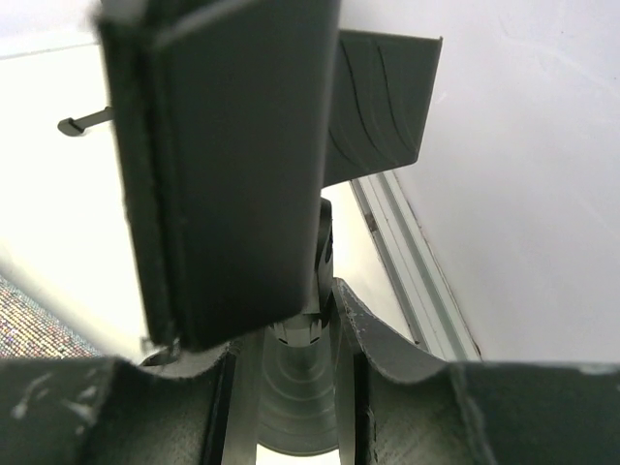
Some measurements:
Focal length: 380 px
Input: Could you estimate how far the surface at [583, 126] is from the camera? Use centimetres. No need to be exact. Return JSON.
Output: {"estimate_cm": 17}
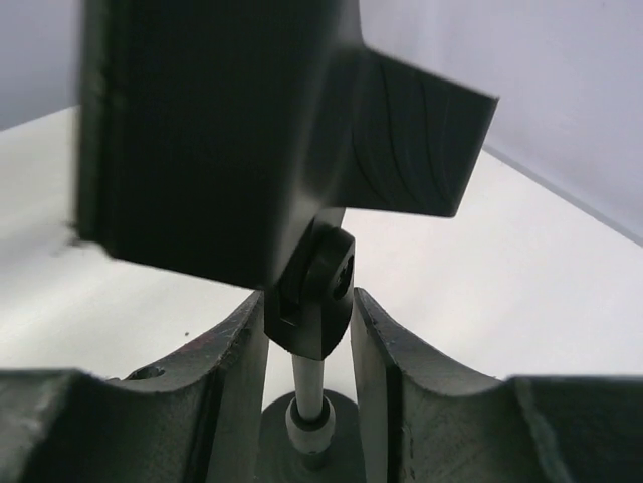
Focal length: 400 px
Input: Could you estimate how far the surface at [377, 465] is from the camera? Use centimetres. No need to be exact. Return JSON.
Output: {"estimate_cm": 9}
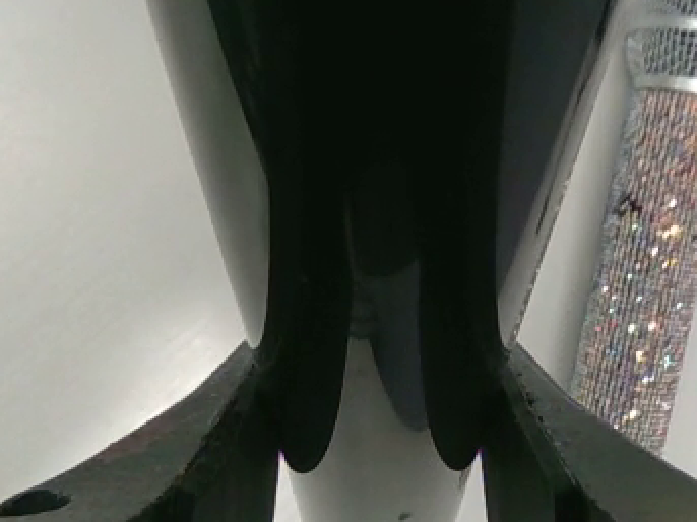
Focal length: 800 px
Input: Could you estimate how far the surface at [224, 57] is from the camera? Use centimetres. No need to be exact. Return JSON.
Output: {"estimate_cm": 7}
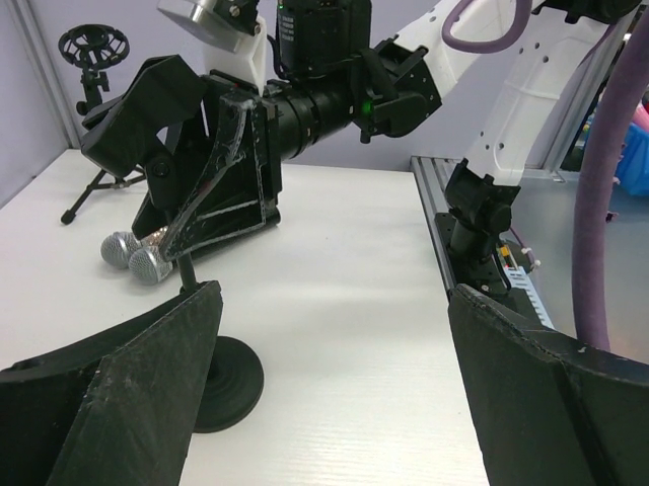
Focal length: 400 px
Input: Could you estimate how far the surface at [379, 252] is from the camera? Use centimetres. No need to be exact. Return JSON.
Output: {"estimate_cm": 61}
